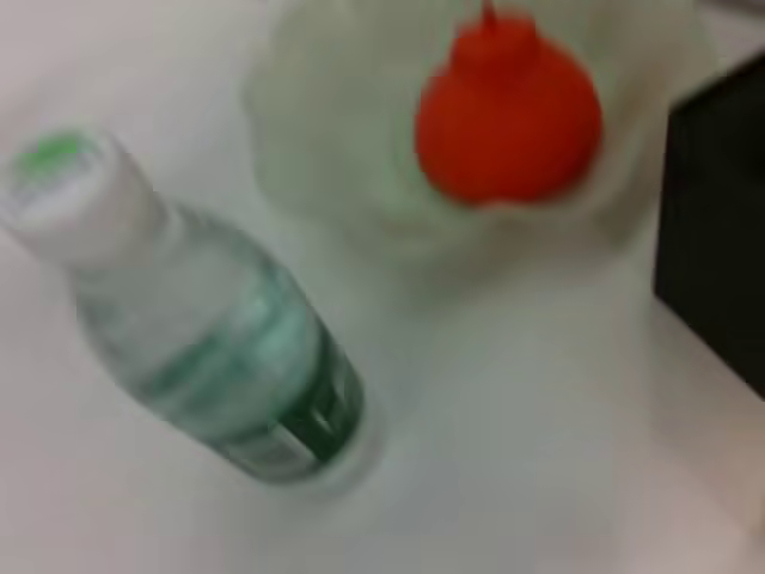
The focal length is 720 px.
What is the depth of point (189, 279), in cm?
19.1
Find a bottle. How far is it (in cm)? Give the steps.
Location: (216, 360)
Edge pixels: (111, 375), (238, 228)
Apparent span = sqrt((238 - 111)^2 + (375 - 228)^2) = 194 px
Physical span ≈ 5.4 cm
Distance from the camera = focal length * physical span / apparent span = 720 * 5.4 / 194 = 20.0 cm
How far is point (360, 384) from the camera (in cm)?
28.0
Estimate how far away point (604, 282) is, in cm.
31.1
